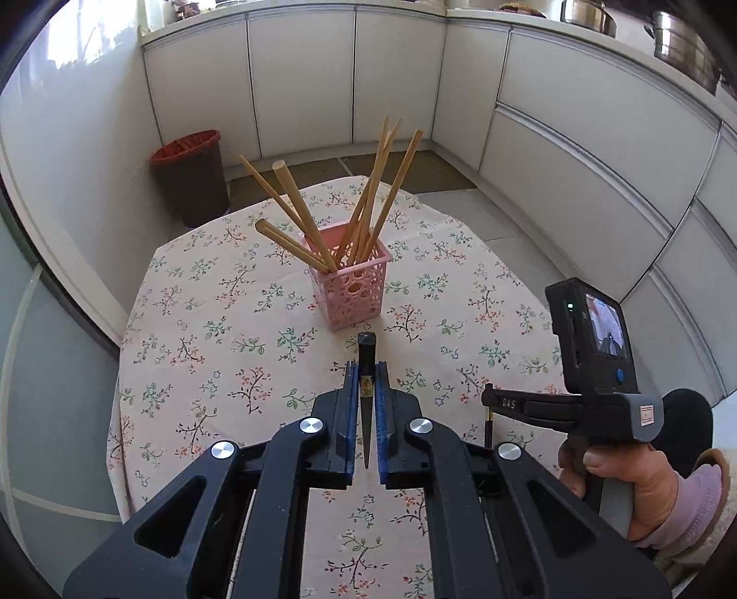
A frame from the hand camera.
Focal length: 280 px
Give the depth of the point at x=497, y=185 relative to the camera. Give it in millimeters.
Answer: ~935 mm
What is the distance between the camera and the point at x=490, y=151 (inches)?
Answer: ~35.3 in
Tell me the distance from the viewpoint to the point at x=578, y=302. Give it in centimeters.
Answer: ~14.7 cm
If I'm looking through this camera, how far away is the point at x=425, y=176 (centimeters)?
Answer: ~111.9 cm
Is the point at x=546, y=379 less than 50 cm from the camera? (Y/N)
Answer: Y
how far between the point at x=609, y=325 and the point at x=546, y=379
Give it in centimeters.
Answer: ~19.0 cm
